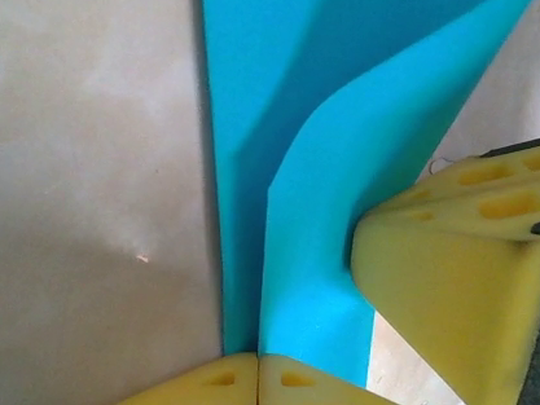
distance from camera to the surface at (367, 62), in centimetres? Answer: About 9.2cm.
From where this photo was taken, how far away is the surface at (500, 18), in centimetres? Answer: About 10.8cm.
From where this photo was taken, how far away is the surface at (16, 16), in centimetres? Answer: About 5.6cm.
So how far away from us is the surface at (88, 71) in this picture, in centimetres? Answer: About 6.3cm.
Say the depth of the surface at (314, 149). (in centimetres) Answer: About 8.7cm.
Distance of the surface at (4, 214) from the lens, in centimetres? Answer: About 5.9cm.
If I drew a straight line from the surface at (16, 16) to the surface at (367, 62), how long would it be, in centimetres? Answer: About 5.8cm.
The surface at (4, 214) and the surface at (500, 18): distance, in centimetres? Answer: About 10.2cm.
